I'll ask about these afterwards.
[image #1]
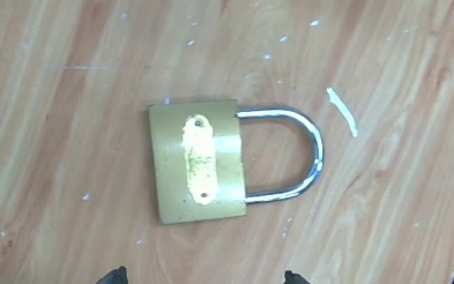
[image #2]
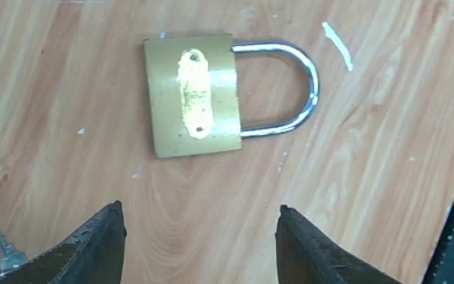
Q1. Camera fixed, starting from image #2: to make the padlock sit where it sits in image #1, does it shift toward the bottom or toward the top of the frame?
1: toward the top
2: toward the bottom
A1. 2

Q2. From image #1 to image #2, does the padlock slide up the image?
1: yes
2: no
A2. 1

